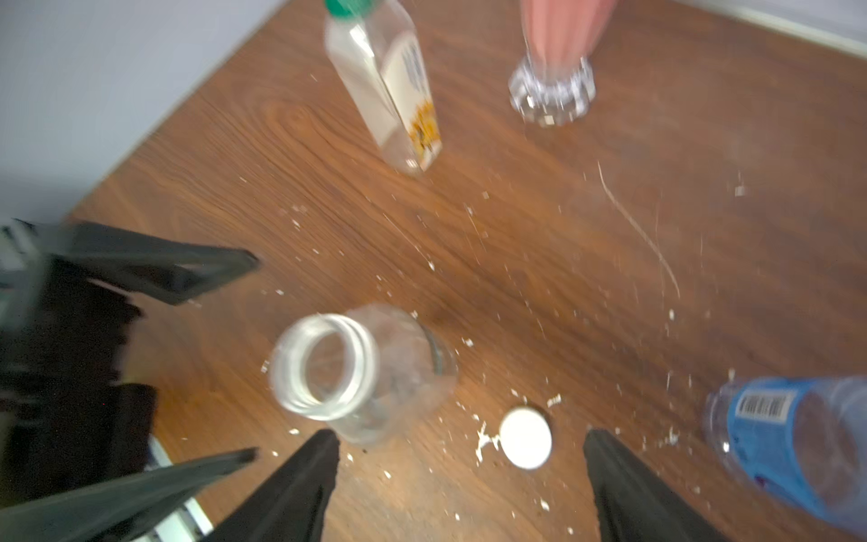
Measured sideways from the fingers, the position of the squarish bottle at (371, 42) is 58 millimeters to the left.
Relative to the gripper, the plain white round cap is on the right.
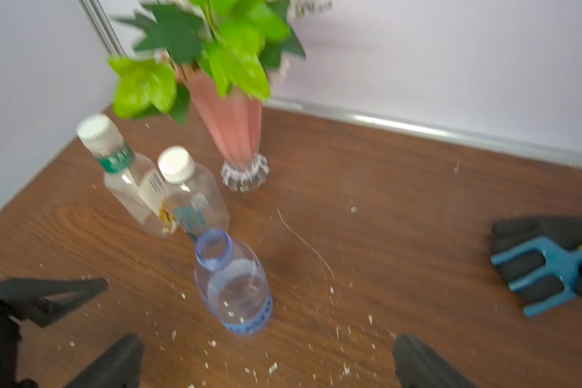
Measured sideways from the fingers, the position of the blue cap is 37 millimeters to the left.
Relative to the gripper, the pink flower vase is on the left.
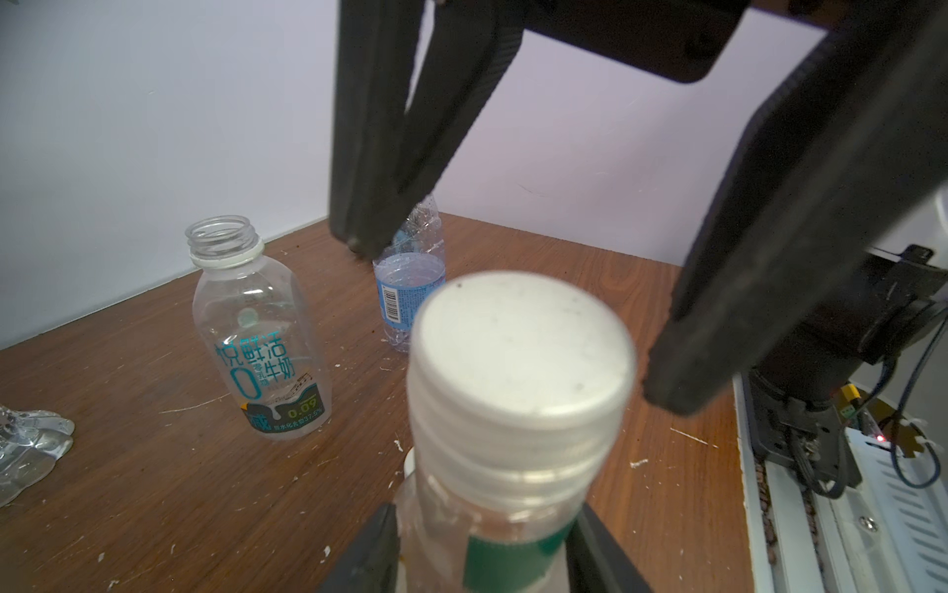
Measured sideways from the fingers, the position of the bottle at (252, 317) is 146 millimeters to the left.
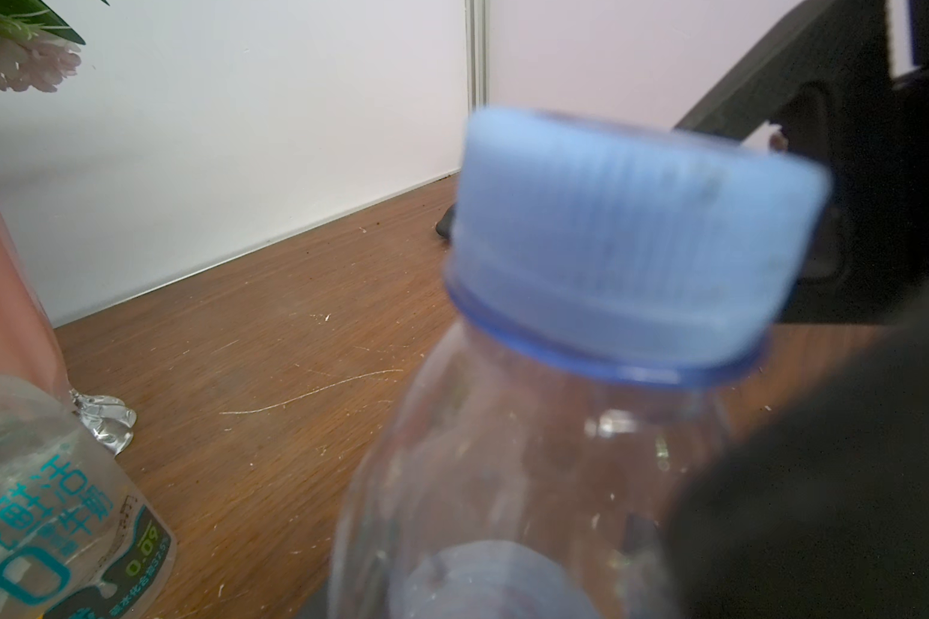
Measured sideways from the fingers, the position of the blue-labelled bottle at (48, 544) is 192 millimeters to the left.
